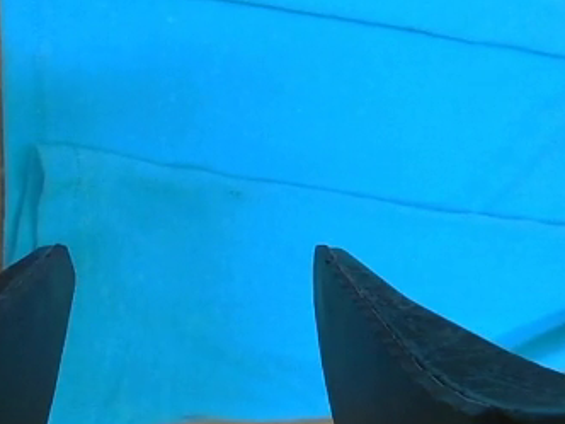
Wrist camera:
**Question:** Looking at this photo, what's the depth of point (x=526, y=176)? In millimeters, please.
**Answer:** Maybe 310 millimeters.

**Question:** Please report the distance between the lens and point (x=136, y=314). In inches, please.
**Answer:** It's about 9.1 inches away.

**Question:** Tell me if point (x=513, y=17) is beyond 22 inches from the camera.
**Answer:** No

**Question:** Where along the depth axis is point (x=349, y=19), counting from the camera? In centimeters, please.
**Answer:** 26.1 centimeters from the camera.

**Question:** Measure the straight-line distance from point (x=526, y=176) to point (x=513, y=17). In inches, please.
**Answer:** Looks like 2.8 inches.

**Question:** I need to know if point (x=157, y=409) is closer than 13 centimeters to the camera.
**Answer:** No

